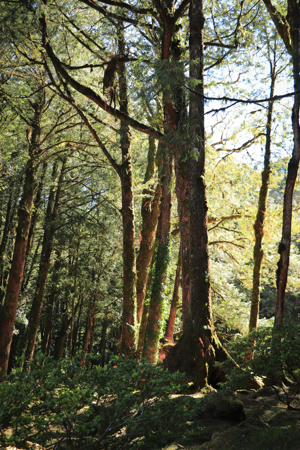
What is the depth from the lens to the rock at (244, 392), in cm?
673.4
